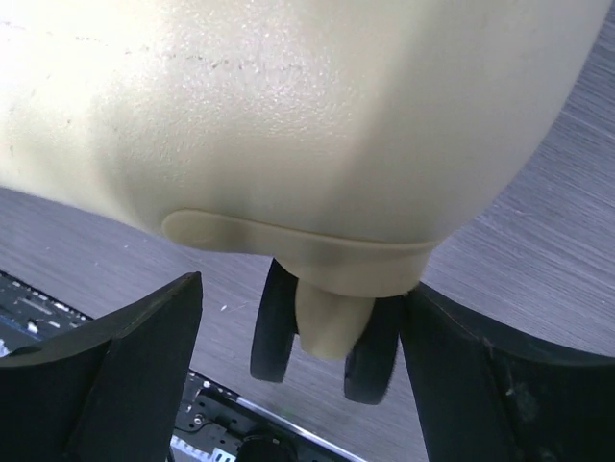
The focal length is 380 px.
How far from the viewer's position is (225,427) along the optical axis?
42.7cm

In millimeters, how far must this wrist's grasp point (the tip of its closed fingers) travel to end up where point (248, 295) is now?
219

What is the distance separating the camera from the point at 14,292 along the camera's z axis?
1.365 ft

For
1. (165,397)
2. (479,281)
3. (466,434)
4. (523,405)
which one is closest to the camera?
(523,405)

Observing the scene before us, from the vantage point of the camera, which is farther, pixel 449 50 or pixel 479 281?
pixel 479 281

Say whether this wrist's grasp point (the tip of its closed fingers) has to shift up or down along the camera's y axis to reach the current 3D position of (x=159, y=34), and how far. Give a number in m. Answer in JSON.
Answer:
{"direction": "up", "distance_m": 0.057}

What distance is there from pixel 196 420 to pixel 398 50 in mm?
460

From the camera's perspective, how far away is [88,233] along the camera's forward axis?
366 mm

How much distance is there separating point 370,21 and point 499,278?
290 millimetres

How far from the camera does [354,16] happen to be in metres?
0.066

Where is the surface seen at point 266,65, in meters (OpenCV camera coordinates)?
(-0.007, -0.032, 0.071)

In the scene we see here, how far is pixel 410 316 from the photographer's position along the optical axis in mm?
124

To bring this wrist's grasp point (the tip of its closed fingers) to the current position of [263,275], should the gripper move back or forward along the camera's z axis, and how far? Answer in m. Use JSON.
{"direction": "forward", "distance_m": 0.197}

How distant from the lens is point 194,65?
74 millimetres

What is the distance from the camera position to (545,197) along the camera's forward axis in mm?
275

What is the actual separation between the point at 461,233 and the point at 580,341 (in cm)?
14.0

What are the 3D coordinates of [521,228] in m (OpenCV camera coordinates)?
(0.167, -0.005, 0.286)

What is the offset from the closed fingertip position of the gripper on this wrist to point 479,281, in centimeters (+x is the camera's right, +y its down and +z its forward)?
(14.8, 2.0, 16.0)

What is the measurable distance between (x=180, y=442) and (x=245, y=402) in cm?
11.0

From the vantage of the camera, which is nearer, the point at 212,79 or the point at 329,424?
the point at 212,79

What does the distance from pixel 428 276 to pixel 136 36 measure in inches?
11.34

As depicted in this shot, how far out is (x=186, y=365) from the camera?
12.7cm

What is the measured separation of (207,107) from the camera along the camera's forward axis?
7.6cm

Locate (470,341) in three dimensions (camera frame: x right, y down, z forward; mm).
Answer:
(36, 23, 81)

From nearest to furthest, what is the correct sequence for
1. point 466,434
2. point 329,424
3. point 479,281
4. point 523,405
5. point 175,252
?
point 523,405, point 466,434, point 479,281, point 175,252, point 329,424

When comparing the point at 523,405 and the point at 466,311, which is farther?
the point at 466,311

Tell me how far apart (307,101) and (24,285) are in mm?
463
